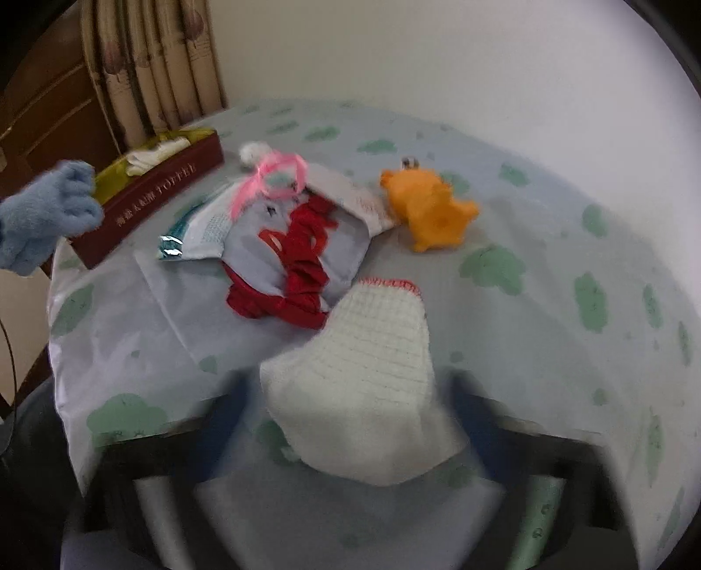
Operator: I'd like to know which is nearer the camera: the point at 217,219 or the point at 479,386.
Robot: point at 479,386
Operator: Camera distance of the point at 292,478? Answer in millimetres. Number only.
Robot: 102
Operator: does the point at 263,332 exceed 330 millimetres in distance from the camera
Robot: No.
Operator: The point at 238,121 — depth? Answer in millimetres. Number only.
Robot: 463
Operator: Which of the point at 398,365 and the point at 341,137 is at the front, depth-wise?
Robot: point at 398,365
